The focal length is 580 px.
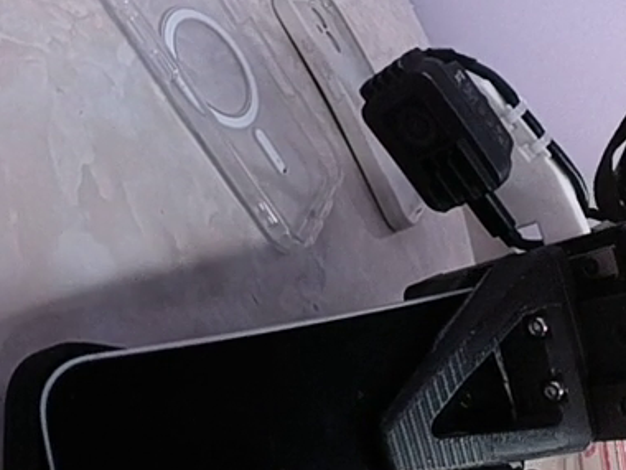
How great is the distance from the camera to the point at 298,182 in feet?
0.817

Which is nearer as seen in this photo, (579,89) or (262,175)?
(262,175)

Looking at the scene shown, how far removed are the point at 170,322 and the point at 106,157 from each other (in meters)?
0.051

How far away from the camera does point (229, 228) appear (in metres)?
0.197

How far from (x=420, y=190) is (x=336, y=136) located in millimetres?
111

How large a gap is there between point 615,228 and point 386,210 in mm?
159

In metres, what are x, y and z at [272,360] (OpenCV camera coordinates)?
(-0.009, 0.029, 0.133)

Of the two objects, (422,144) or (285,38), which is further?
(285,38)

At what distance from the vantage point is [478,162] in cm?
18.4

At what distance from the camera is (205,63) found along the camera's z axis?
22.2 cm

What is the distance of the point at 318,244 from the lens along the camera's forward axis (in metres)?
0.246

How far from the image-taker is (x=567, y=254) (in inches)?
7.11

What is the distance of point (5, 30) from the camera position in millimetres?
140

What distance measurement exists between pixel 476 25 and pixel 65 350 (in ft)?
2.311

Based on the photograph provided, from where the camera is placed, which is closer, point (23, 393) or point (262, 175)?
point (23, 393)

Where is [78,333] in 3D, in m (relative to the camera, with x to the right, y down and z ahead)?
(-0.056, 0.024, 0.130)

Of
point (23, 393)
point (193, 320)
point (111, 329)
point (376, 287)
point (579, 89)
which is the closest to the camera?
point (23, 393)

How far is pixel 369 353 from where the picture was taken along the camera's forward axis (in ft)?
0.487

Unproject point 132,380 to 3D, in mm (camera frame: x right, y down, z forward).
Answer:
(-37, 30, 113)

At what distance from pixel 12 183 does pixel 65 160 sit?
20mm

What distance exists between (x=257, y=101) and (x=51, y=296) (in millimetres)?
143

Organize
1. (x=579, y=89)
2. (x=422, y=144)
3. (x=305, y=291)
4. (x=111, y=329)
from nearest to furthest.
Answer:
(x=111, y=329) < (x=422, y=144) < (x=305, y=291) < (x=579, y=89)

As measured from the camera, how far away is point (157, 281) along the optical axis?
16.0 centimetres
